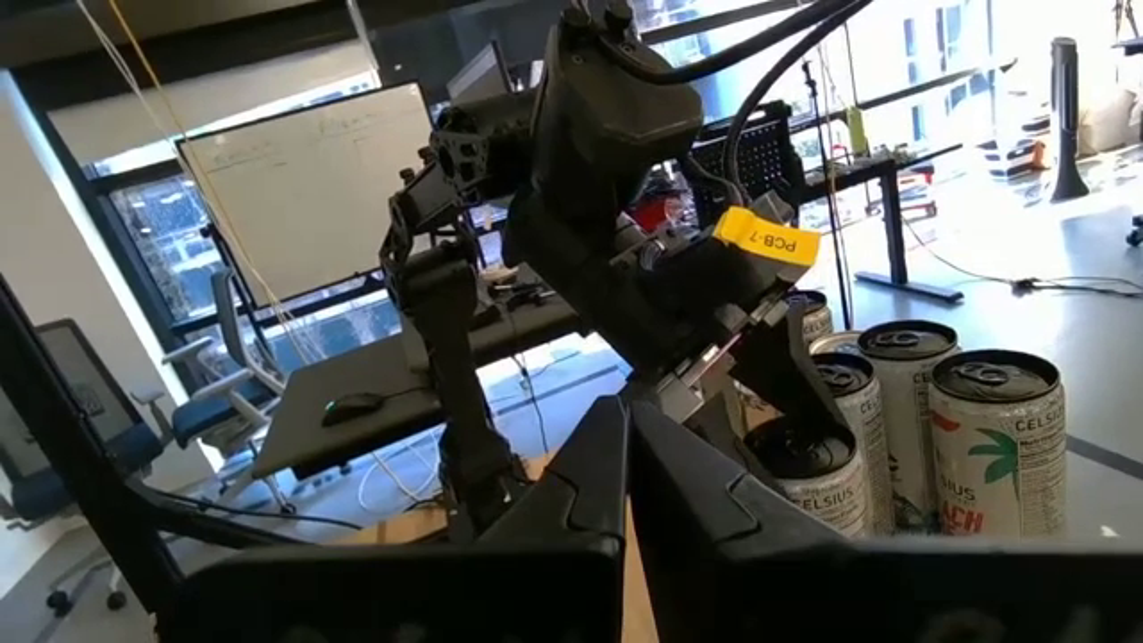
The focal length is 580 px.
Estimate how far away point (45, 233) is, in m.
2.795
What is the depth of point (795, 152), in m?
2.448
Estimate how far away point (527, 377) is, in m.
3.323
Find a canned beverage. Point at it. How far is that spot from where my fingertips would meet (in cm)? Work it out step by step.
Where the fingertips would meet: pixel (639, 419), depth ≈ 10.9 cm
Canned beverage: pixel (847, 368), depth ≈ 33.8 cm
Forward = object depth − fingertip depth = 33.8 − 10.9 = 22.9 cm
Right of the fingertips ≈ 14.4 cm
Down from the fingertips ≈ 0.9 cm
Distance = √(forward² + right² + down²) = √(22.9² + 14.4² + 0.9²) = 27.1 cm
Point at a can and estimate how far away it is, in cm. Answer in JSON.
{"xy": [997, 386], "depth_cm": 28.6}
